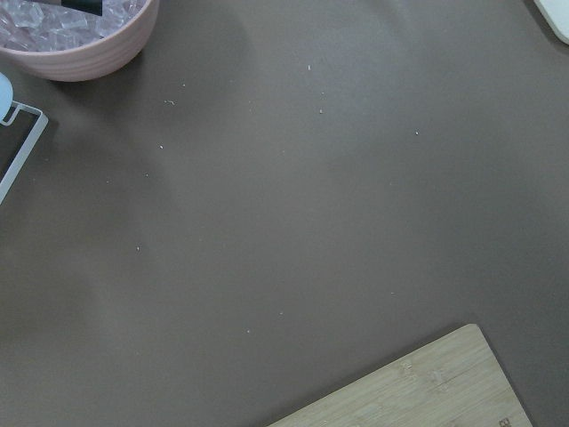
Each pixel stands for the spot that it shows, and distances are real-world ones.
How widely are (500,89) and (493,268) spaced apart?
227 mm

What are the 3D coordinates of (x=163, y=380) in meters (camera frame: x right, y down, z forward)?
(-0.109, 0.147, 0.370)

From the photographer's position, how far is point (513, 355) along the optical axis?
0.409 meters

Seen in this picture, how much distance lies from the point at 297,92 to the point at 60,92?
0.850 feet

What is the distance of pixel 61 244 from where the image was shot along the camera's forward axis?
397 millimetres

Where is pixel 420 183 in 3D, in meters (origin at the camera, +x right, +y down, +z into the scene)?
(0.150, -0.036, 0.458)

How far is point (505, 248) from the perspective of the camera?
444 millimetres

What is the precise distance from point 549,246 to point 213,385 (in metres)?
0.381

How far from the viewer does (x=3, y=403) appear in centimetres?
35.1

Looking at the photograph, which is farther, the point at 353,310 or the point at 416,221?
the point at 416,221

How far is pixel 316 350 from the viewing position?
392 mm

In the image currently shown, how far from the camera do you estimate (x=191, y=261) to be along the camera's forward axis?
405 millimetres

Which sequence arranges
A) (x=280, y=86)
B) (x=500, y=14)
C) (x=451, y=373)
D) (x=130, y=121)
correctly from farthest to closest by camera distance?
(x=500, y=14) → (x=280, y=86) → (x=130, y=121) → (x=451, y=373)

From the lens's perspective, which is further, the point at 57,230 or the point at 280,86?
the point at 280,86

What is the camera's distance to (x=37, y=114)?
42.9 cm

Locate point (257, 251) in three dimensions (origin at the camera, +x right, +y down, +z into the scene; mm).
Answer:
(-28, 36, 416)

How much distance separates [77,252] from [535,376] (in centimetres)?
46.2

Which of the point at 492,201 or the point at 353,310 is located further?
the point at 492,201

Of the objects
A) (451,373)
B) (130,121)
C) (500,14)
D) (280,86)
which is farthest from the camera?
(500,14)

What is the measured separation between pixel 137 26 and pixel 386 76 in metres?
0.283

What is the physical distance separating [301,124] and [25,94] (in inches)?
11.76

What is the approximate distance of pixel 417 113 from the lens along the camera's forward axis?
1.590 feet

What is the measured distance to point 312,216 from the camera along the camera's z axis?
1.420ft
